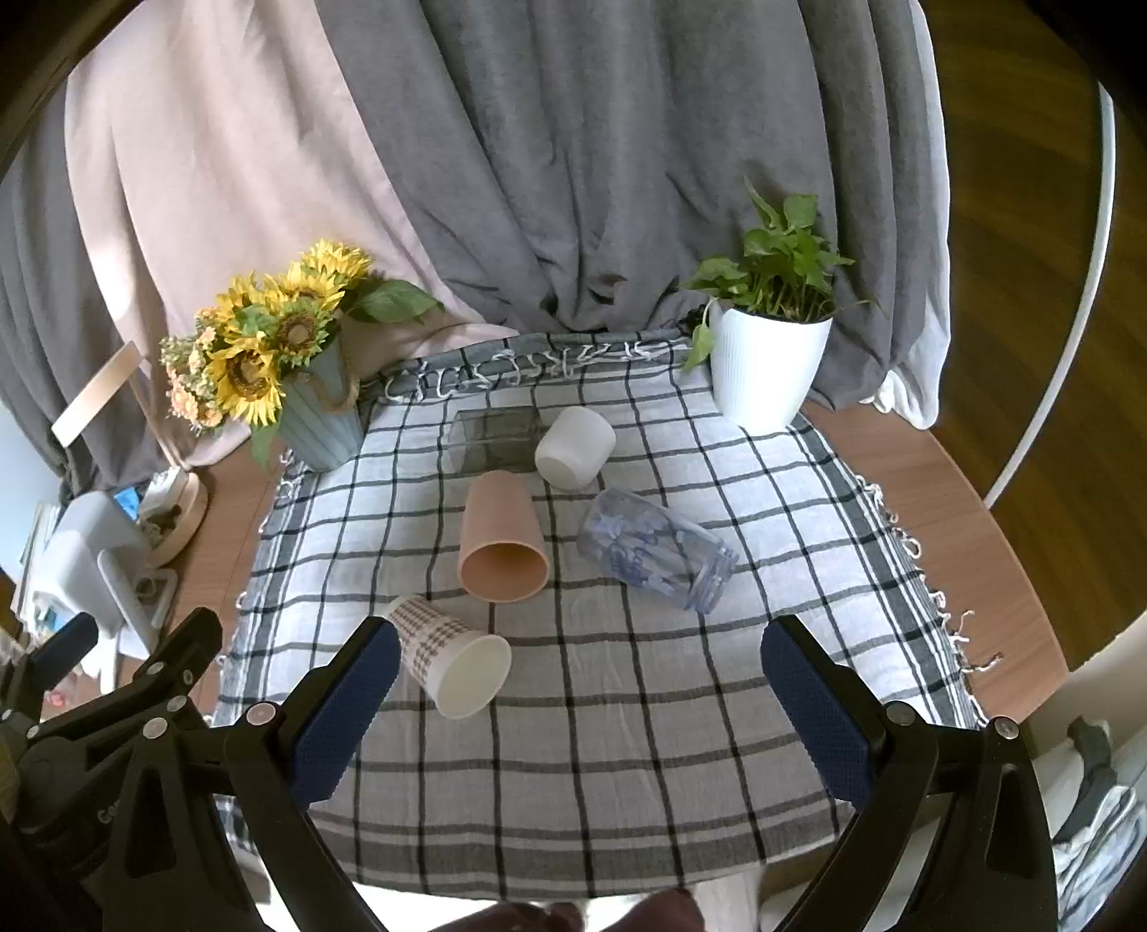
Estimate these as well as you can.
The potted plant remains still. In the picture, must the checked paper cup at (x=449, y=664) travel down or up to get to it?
Up.
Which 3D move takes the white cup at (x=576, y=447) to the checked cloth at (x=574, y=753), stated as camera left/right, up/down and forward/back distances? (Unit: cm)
0.0 centimeters left; 23.2 centimeters down; 13.9 centimeters back.
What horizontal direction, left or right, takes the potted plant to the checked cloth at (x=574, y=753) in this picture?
Left.
